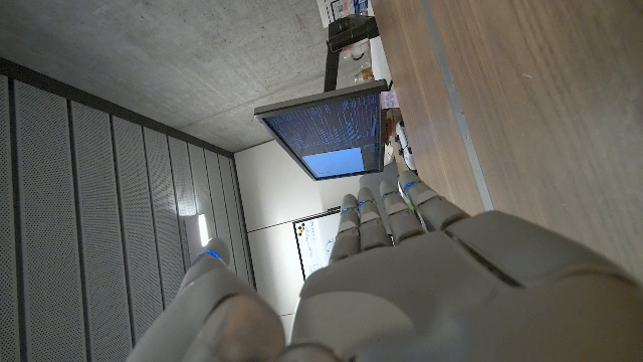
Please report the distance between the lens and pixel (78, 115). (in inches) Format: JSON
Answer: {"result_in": 48.0}
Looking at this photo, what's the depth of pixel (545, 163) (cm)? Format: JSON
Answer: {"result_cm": 15.4}
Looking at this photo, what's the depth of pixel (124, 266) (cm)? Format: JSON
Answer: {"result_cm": 123.8}
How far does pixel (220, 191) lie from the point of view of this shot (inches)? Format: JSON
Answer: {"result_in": 87.5}
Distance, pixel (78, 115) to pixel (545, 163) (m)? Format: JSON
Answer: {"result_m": 1.866}
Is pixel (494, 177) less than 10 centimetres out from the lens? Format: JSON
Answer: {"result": false}
